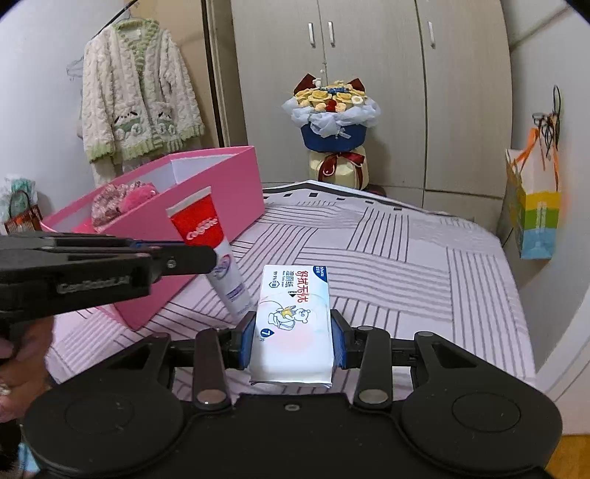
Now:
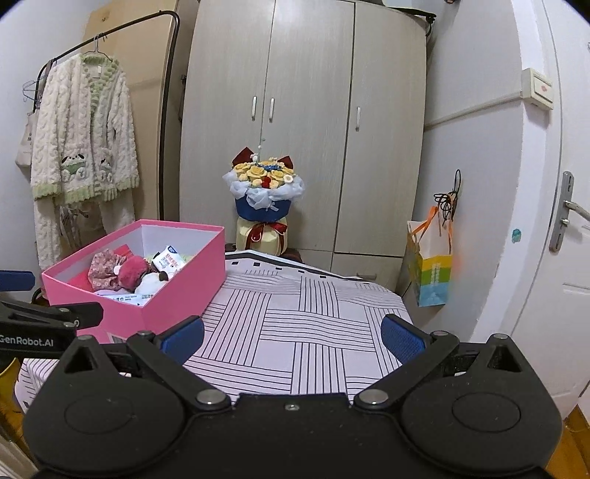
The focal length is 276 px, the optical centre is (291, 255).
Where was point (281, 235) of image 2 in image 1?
[359, 167]
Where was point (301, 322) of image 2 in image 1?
[345, 267]
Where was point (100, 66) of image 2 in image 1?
[139, 29]
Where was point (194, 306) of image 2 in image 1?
hidden
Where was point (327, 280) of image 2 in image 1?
[402, 214]
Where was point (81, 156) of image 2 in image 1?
[134, 113]
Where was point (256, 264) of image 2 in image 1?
[313, 194]
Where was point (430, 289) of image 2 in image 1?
[535, 236]
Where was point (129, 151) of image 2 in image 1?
[189, 101]
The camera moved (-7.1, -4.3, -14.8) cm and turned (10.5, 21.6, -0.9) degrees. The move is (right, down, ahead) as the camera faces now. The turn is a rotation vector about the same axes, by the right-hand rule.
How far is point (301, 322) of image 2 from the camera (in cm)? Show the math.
Same point in image 1: (345, 267)
Lens distortion: small
Corrected for the turn = (345, 267) rotated by (-10.5, -21.6, 0.9) degrees = (239, 319)
Disparity in x = 239 - 301 = -62 px
Pixels from centre = 239 - 291 = -52 px
Depth = (focal length * move right - pixels from centre * move ahead) / disparity = (276 * (-7.1) - (-52) * (-14.8)) / (-62) = (-1959.6 - 769.6) / (-62) = -2729.2 / (-62) = 44.0 cm
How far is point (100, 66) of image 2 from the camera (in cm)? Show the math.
Same point in image 1: (139, 29)
Lens distortion: too large to triangulate
Depth by eye: about 75.7 cm
